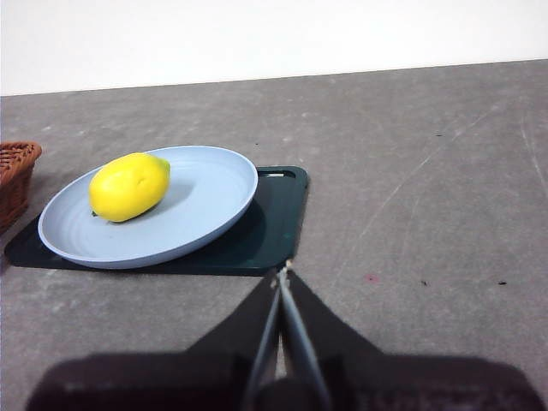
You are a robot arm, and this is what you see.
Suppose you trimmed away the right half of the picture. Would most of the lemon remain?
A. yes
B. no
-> A.
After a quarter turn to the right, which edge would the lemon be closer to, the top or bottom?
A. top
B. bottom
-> A.
